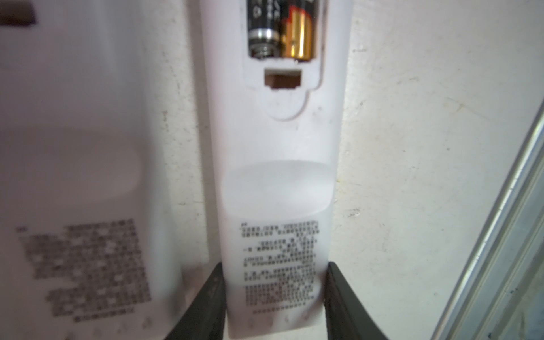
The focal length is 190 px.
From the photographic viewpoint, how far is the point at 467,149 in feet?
0.346

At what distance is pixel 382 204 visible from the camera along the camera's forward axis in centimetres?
10.4

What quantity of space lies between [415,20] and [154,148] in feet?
0.387

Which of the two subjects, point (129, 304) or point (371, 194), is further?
point (371, 194)

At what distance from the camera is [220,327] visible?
7.5 cm

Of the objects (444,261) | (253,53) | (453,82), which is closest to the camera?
(253,53)

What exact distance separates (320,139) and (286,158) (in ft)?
0.046

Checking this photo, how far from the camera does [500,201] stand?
0.123 m

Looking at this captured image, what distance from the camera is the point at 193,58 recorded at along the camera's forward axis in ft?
0.229

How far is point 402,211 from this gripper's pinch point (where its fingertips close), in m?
0.080

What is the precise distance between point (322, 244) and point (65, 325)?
0.325 feet

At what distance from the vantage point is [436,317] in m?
0.142

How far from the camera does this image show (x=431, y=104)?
9.4 cm

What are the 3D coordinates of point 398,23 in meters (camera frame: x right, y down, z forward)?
(0.053, -0.057, 0.080)

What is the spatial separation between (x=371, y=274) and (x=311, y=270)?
0.061 metres

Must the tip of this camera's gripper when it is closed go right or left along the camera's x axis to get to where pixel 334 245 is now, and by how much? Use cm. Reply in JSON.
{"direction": "right", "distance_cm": 3.4}

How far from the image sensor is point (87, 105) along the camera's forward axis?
2.13 inches

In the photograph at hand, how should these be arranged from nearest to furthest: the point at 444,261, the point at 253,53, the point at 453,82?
the point at 253,53, the point at 453,82, the point at 444,261

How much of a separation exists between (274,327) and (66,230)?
0.085 metres

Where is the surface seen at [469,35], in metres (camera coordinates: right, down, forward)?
(0.091, -0.057, 0.088)

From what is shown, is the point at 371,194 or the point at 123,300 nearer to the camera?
the point at 123,300

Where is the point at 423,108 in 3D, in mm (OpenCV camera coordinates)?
(73, -27, 93)

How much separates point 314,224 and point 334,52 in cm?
5.9

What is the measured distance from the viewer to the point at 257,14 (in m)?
0.058

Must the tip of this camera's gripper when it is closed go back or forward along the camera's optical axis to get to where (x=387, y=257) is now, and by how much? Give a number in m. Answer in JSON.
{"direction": "forward", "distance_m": 0.021}

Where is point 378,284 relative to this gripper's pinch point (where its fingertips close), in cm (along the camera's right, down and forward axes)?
(6.6, 1.8, 2.6)

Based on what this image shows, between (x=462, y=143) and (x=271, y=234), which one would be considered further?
(x=462, y=143)
